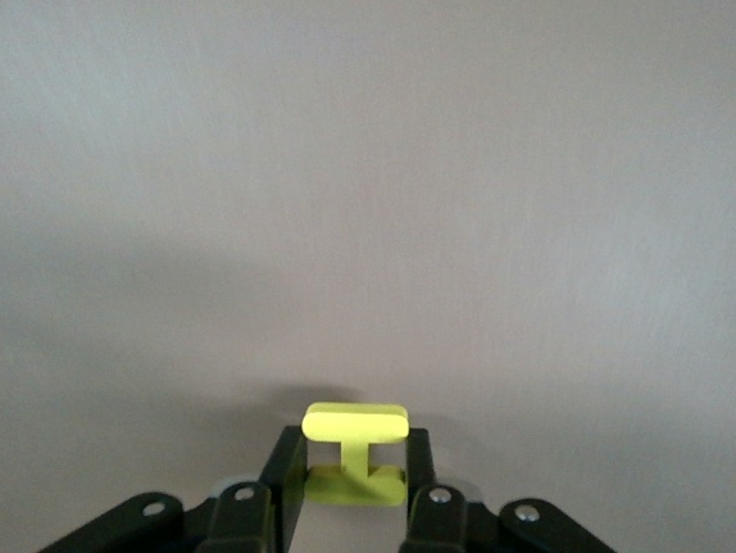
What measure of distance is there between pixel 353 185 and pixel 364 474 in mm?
97

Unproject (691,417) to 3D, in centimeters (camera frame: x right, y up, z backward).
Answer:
(12.4, -5.4, -18.4)

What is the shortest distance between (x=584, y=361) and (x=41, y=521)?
20.9 cm

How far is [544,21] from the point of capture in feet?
0.585

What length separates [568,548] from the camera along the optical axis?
96 millimetres

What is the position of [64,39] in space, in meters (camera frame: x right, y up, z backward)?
(-0.106, 0.083, -0.178)

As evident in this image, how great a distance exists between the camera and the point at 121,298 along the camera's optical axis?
18.1 cm

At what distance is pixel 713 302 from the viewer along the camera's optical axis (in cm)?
18.2

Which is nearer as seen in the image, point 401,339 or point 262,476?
point 262,476

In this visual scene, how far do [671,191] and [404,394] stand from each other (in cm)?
12.5

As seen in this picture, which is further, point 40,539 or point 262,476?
point 40,539

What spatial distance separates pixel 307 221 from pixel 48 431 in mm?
121

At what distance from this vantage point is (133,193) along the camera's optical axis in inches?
7.08

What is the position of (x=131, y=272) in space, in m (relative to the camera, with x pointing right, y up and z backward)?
(-0.085, 0.001, -0.181)

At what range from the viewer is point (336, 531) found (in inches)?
7.25

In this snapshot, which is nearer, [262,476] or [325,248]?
[262,476]

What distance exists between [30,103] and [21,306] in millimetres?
72

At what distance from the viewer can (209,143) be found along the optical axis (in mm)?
179

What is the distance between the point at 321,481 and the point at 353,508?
1.70 inches

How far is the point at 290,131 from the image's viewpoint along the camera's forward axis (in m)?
0.179

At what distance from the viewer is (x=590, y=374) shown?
18.3 cm
